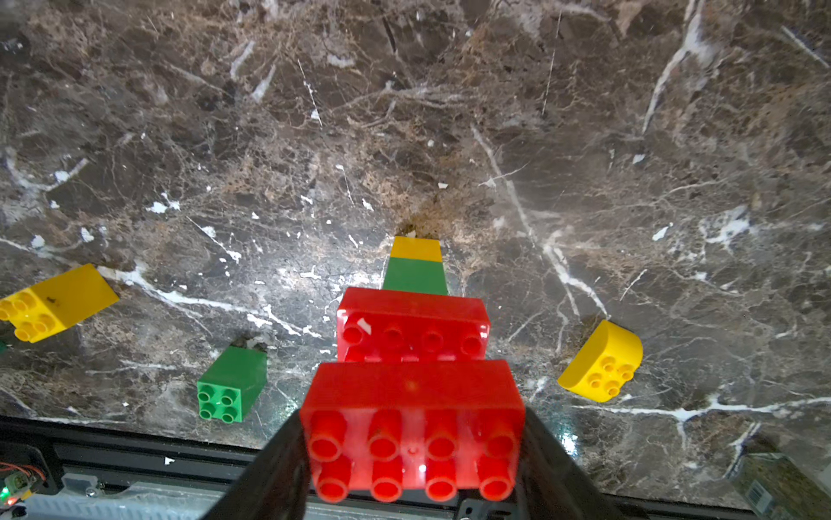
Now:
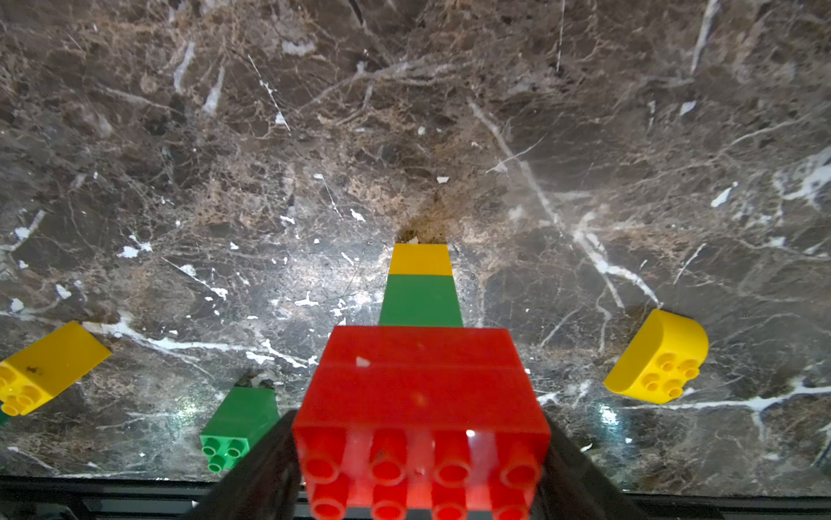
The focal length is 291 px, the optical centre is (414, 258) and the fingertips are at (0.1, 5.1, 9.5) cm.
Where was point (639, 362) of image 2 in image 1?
[587, 362]
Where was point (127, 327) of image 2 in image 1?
[139, 277]
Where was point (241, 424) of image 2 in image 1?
[231, 383]
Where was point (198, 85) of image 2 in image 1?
[251, 76]
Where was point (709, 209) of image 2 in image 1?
[650, 242]
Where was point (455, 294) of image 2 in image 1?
[444, 281]
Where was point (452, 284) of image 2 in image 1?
[443, 273]
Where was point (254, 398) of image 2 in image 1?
[247, 360]
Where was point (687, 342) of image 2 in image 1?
[626, 349]
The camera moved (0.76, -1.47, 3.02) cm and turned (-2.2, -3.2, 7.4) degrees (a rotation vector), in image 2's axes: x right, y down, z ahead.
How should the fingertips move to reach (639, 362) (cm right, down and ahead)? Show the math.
In image 1: (587, 362)
Lens distortion: small
Corrected for the turn = (587, 362) rotated by (2.2, 3.2, -7.4) degrees = (619, 329)
Shift in y = 329 − 362 = -33 px
Pixels from centre = 329 − 258 = 71 px
Depth = (focal length × move down − pixels from centre × move ahead) ÷ shift = (291 × (-1.47) − 71 × 3.02) ÷ (-33) = (-427.77 − 214.42) ÷ (-33) = -642.19 ÷ (-33) = 19.5 cm
Right of the camera ≈ 15.1 cm
Down from the camera ≈ 6.5 cm
From the fingertips = (right, down, depth) − fingertips = (15.1, 6.5, 19.5) − (0.1, 5.1, 9.5) = (15.0, 1.4, 10.0) cm
If I closed now, would that point be between the fingertips? no
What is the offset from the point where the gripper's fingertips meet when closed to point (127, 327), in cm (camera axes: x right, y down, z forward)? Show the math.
In image 1: (139, 277)
Lens distortion: small
Corrected for the turn = (139, 277) rotated by (2.2, 3.2, -7.4) degrees = (173, 298)
Shift in x = 173 − 127 = 46 px
Pixels from centre = 173 − 414 = -241 px
Depth = (focal length × move right − pixels from centre × move ahead) ÷ shift = (291 × 0.76 − (-241) × 3.02) ÷ 46 = (221.16 − (-727.82)) ÷ 46 = 948.98 ÷ 46 = 20.6 cm
Right of the camera ≈ -20.4 cm
Down from the camera ≈ 4.6 cm
From the fingertips = (right, down, depth) − fingertips = (-20.4, 4.6, 20.6) − (0.1, 5.1, 9.5) = (-20.5, -0.5, 11.1) cm
If I closed now, would that point be between the fingertips? no
